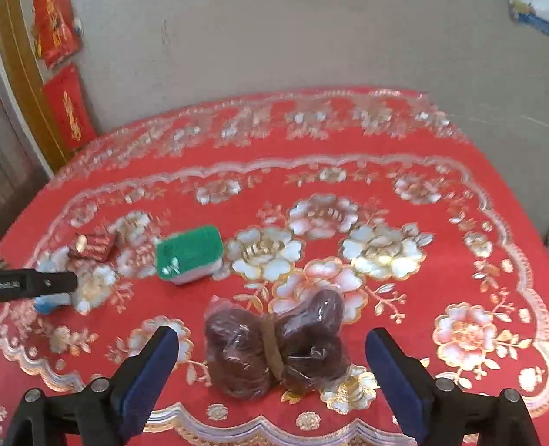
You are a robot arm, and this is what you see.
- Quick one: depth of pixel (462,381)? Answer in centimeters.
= 10.5
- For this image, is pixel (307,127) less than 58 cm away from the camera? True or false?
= true
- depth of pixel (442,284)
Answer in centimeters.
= 15.5
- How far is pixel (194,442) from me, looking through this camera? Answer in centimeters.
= 10.6
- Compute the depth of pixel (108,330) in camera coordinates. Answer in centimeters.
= 16.6
